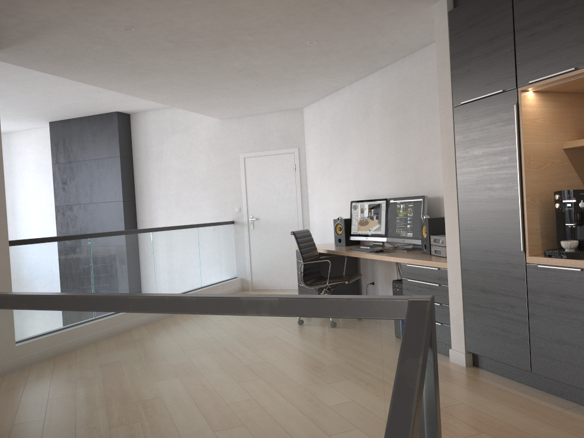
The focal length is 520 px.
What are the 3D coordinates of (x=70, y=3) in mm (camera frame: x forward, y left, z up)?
(3543, 1490, 1452)

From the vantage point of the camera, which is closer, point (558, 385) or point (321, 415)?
point (321, 415)

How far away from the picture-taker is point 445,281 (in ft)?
13.1

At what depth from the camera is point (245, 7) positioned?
379 cm

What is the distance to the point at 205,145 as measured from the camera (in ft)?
27.5

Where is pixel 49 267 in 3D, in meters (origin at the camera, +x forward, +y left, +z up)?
(4.96, 2.29, -0.46)

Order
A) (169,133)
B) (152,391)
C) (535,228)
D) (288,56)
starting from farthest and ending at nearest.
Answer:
(169,133), (288,56), (535,228), (152,391)

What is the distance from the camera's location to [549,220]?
3.31m

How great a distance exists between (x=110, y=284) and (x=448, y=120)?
3897 mm

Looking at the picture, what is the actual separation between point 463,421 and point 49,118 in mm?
8346

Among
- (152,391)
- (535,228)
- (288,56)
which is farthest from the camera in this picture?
(288,56)

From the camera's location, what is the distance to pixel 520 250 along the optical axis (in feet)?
10.8

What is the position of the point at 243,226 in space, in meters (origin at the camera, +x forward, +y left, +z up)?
(8.17, 0.75, -0.11)

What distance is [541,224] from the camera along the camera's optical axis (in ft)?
10.8

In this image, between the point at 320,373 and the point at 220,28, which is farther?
the point at 220,28

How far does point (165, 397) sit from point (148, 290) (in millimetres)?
4938

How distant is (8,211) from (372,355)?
414 inches

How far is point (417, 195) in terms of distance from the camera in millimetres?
5255

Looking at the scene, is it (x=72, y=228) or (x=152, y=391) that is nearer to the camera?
(x=152, y=391)

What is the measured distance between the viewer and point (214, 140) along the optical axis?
8310 mm

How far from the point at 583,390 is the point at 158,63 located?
4372 millimetres

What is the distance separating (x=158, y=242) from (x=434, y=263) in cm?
366

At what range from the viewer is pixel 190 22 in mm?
4013
